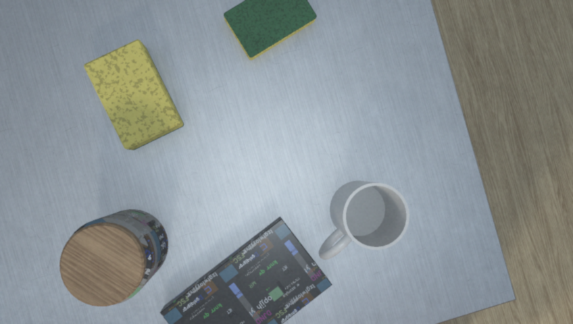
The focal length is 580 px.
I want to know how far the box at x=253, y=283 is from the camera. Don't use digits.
Sixty-four centimetres.
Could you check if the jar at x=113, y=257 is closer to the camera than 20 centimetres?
Nope.
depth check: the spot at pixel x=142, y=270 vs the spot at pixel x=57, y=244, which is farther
The spot at pixel x=57, y=244.
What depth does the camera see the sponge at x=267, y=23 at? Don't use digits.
Sixty-six centimetres.
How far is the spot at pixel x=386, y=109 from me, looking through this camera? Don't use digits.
Sixty-nine centimetres.
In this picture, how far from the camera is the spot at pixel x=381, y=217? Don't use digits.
Sixty-eight centimetres.
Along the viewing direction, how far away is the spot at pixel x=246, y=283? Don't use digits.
Sixty-four centimetres.
